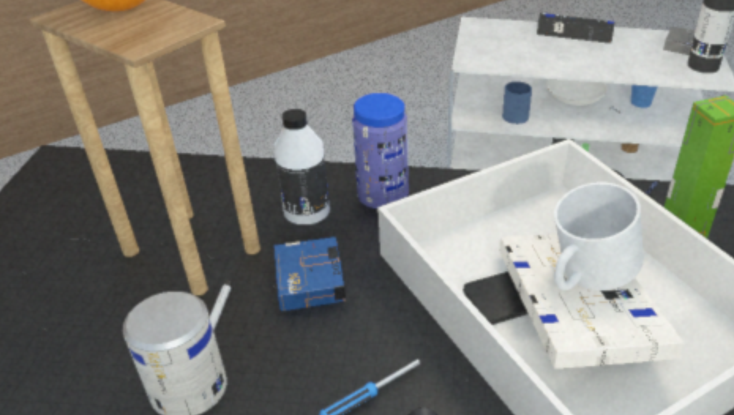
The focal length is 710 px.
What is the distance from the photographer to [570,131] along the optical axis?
1.678 meters

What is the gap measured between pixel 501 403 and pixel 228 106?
42.6 cm

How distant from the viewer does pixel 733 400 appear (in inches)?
26.35

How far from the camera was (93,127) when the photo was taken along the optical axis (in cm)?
81.7

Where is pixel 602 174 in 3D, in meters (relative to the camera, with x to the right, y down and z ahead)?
(0.312, -0.045, 0.904)

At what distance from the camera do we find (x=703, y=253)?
0.781 m

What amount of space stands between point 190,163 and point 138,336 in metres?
0.452

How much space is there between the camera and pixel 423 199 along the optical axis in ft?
2.871

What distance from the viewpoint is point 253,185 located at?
3.382ft

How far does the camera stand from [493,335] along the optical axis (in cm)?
68.7

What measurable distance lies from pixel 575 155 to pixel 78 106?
23.75 inches

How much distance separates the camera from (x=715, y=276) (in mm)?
774

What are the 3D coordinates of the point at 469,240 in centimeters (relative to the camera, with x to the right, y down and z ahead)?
(13.4, 4.3, 90.9)
